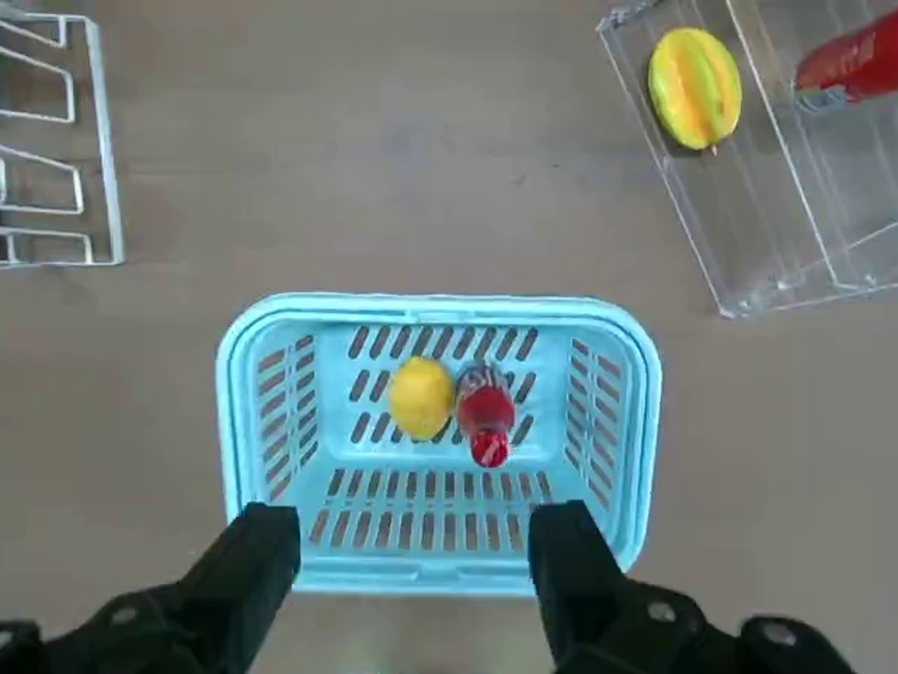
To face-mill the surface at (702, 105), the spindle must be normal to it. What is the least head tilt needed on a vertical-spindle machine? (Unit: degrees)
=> 53°
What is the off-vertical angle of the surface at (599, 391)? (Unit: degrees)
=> 6°
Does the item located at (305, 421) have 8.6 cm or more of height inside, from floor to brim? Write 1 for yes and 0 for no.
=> 1
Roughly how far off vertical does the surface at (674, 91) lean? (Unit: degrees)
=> 68°
